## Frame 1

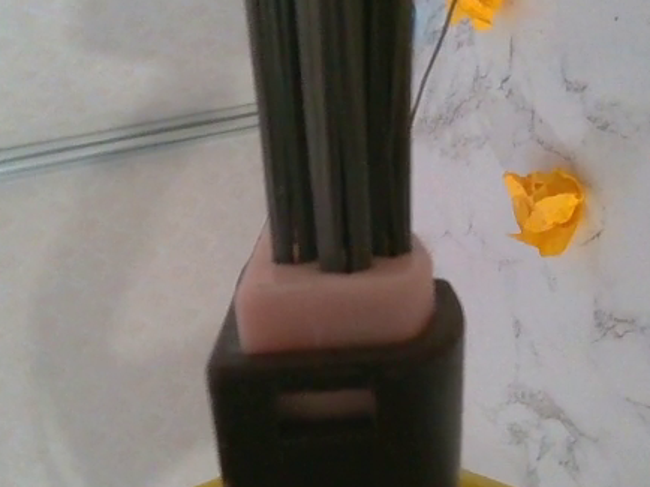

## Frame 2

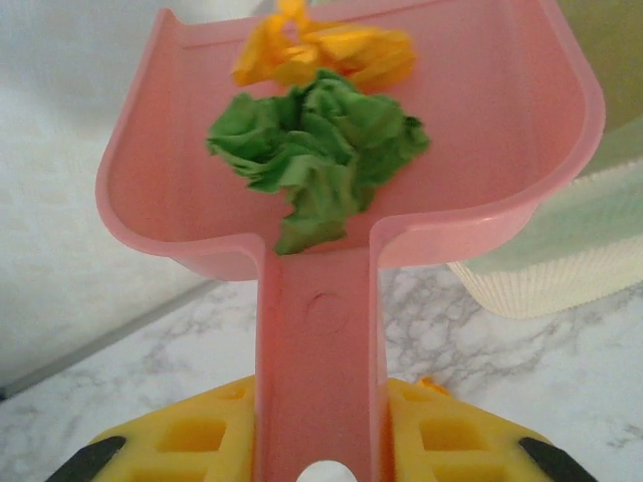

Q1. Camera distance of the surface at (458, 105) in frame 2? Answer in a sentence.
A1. Relative to the camera, the surface at (458, 105) in frame 2 sits at a depth of 13.4 cm.

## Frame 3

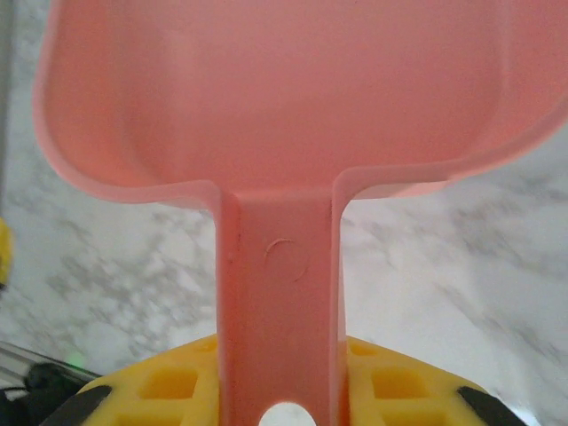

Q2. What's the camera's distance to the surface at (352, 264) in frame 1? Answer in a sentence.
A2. The surface at (352, 264) in frame 1 lies at roughly 5.0 cm from the camera.

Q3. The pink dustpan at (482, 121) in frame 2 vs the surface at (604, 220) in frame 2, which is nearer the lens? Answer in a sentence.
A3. When the pink dustpan at (482, 121) in frame 2 and the surface at (604, 220) in frame 2 are compared by distance to the camera, the closer is the pink dustpan at (482, 121) in frame 2.

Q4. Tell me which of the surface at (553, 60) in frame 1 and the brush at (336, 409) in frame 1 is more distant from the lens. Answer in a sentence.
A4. Between the surface at (553, 60) in frame 1 and the brush at (336, 409) in frame 1, the one lying at greater depth is the surface at (553, 60) in frame 1.

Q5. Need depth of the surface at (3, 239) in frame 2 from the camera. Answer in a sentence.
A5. The depth of the surface at (3, 239) in frame 2 is 43.7 cm.

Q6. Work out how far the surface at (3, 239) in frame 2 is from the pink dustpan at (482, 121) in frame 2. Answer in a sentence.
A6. Measured in 3D, the distance from the surface at (3, 239) in frame 2 to the pink dustpan at (482, 121) in frame 2 is 51.2 cm.

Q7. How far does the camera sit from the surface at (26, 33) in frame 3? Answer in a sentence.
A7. The photo places the surface at (26, 33) in frame 3 at a depth of 62.4 cm.

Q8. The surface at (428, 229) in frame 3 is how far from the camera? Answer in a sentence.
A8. As far as I can tell, the surface at (428, 229) in frame 3 is 28.4 cm from the camera.

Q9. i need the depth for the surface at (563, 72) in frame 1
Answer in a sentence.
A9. The estimated depth of the surface at (563, 72) in frame 1 from the camera is 24.1 cm.

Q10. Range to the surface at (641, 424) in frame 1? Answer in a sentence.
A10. From the lens, the surface at (641, 424) in frame 1 is about 24.0 cm away.

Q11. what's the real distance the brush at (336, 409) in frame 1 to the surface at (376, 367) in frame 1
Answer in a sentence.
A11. The Euclidean distance from the brush at (336, 409) in frame 1 to the surface at (376, 367) in frame 1 measures 0.5 cm.

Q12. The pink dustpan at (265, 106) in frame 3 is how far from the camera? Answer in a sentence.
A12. The range from the camera to the pink dustpan at (265, 106) in frame 3 is 10.9 cm.

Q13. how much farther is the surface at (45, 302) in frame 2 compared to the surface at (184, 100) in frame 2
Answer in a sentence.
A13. How much farther the surface at (45, 302) in frame 2 is than the surface at (184, 100) in frame 2 from the camera: 40.4 cm.

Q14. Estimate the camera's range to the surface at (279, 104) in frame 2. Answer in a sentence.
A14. The surface at (279, 104) in frame 2 sits 11.2 cm from the camera.

